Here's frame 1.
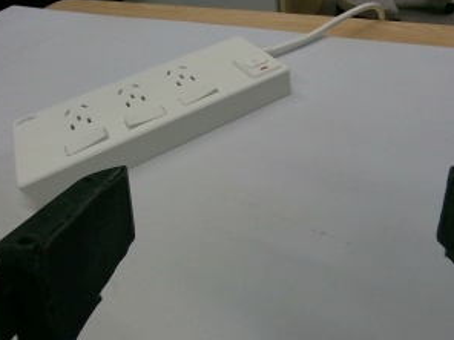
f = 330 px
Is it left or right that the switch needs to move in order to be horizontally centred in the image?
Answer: right
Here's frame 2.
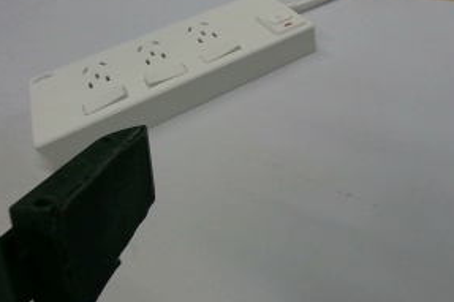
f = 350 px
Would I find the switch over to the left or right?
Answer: left
